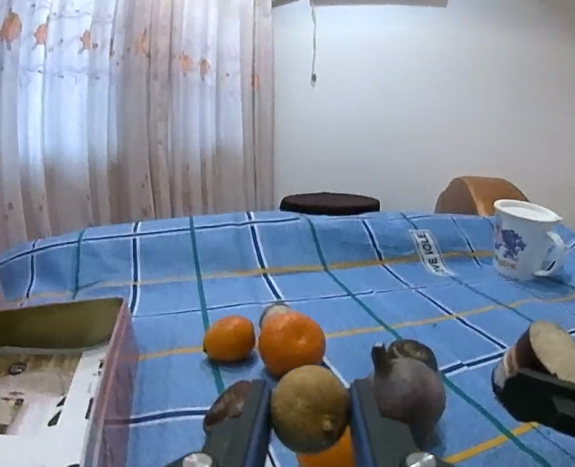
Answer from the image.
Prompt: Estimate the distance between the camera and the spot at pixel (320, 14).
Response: about 246.2 centimeters

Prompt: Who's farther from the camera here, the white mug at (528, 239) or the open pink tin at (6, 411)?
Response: the white mug

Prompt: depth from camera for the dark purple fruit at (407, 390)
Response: about 17.4 centimeters

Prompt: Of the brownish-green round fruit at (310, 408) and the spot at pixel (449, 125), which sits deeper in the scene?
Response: the spot at pixel (449, 125)

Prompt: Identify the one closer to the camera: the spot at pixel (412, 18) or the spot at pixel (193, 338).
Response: the spot at pixel (193, 338)

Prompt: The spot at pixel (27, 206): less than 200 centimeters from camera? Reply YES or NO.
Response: YES

